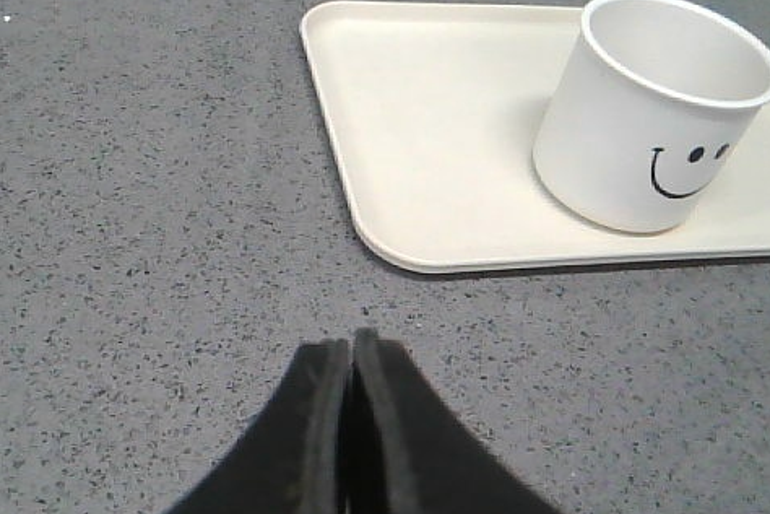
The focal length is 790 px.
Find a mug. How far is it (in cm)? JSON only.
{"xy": [655, 114], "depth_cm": 34.4}
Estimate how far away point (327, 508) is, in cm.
7.9
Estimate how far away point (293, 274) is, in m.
0.351
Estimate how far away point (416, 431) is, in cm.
8.9
